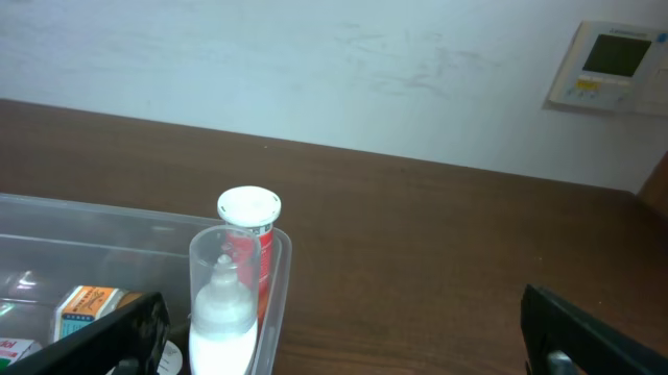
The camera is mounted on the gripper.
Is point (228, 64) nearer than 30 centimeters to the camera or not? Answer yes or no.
No
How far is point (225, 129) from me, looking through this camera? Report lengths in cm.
62.8
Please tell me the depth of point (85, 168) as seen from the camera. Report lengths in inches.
18.1
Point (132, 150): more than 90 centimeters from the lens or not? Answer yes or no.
No
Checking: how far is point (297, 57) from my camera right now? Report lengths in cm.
56.2
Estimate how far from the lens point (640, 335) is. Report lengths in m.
0.328
